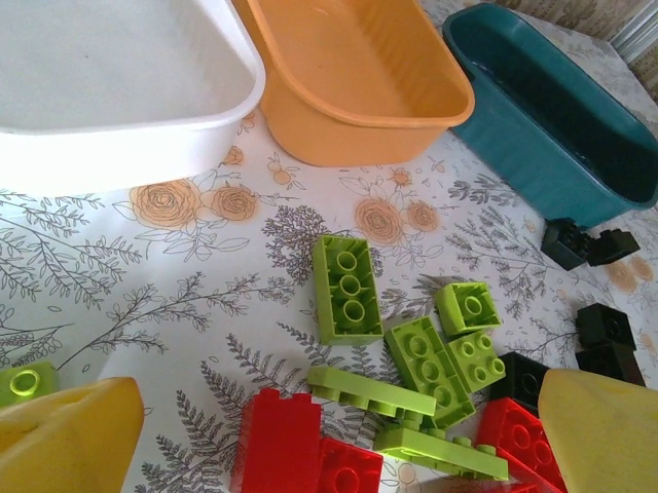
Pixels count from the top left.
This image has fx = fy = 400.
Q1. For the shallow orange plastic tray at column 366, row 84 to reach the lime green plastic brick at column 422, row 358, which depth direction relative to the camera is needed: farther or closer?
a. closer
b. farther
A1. a

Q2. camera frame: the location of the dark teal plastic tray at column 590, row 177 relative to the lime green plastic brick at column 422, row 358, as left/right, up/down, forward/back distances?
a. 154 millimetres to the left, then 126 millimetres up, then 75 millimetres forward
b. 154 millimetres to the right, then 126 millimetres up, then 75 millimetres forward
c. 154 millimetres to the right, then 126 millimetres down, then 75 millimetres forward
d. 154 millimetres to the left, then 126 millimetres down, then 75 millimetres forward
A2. b

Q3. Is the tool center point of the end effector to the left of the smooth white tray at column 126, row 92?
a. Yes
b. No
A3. b

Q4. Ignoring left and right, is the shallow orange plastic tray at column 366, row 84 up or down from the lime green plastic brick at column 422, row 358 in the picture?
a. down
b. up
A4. b

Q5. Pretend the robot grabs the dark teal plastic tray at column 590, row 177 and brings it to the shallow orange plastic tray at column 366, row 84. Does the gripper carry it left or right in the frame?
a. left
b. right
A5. a

